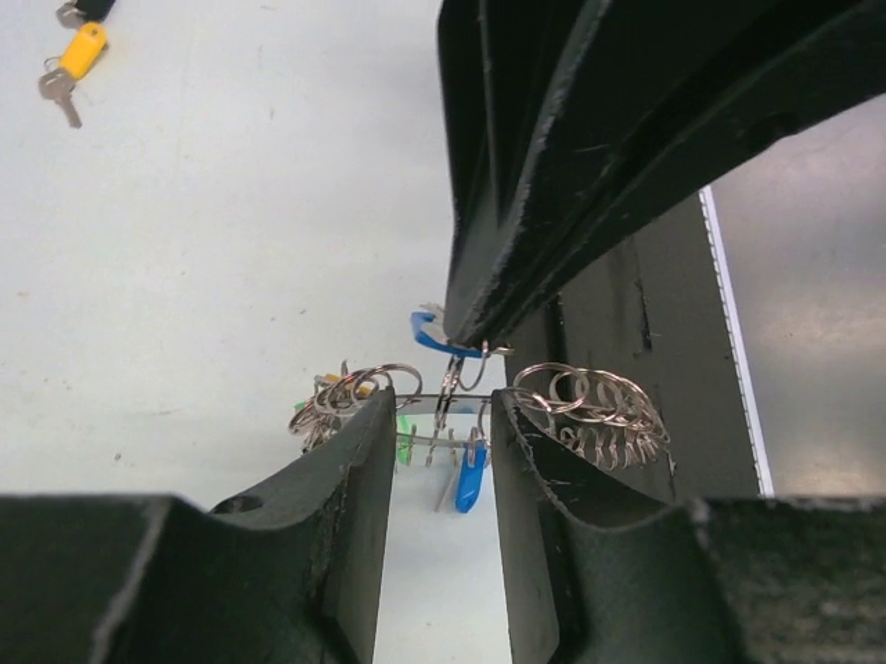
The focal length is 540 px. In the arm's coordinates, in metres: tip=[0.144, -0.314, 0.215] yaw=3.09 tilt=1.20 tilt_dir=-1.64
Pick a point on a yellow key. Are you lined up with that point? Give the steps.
Yellow key: pixel (80, 54)
Where the gripper would land if lowered straight down: (431, 464)
Error right in the image ≈ -0.270 m
Error up in the image ≈ 0.304 m
Image right, in the arm's axes = (cos(yaw), sin(yaw)) = (cos(3.09), sin(3.09)) = (-0.999, 0.052)
Image up, in the arm's axes = (-sin(yaw), cos(yaw)) = (-0.052, -0.999)
Move = error right × image right + error up × image up = -0.270 × (-0.999, 0.052) + 0.304 × (-0.052, -0.999) = (0.254, -0.318) m
Target = tip + move = (0.144, -0.314) + (0.254, -0.318) = (0.398, -0.632) m
Distance to move = √(0.254² + (-0.318)²) = 0.407 m
Lined up (within 0.02 m)? 0.407 ≥ 0.02, so no
